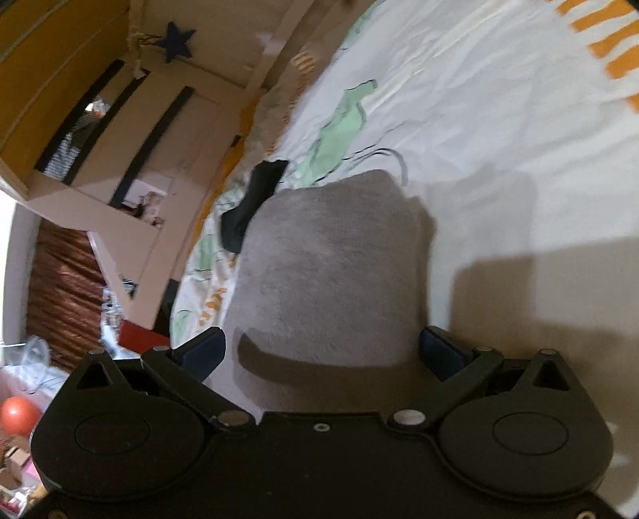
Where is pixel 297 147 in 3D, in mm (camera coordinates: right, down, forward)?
(-60, -268, 653)

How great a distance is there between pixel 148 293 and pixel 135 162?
22.75 inches

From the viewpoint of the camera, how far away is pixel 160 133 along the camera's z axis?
3.706 feet

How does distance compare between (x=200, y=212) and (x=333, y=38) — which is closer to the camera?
(x=333, y=38)

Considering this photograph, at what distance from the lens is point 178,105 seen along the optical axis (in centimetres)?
117.9

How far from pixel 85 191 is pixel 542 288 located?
1.41 metres

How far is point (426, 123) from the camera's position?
21.4 centimetres

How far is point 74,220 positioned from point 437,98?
1.31 meters

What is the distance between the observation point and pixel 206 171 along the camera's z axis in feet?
4.00

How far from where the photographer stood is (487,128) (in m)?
0.15

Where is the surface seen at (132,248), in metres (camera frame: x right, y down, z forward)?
(-0.767, -0.056, 1.017)

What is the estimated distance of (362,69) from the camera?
46.0 cm

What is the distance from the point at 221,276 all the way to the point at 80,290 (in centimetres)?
213.4

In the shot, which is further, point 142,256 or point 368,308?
point 142,256

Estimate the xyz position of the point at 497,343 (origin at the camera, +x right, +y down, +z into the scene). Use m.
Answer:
(0.067, 0.031, 0.097)

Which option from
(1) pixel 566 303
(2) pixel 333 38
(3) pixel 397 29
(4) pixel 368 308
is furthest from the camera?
(2) pixel 333 38

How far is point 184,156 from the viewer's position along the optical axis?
1185mm

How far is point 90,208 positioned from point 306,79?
1.02 meters

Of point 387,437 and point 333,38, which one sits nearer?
point 387,437

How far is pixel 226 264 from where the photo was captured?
0.78m

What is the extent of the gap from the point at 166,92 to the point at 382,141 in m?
1.41

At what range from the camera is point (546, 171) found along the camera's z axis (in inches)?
3.93

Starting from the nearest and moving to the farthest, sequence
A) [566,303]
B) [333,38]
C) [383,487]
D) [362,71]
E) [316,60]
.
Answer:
[383,487]
[566,303]
[362,71]
[333,38]
[316,60]
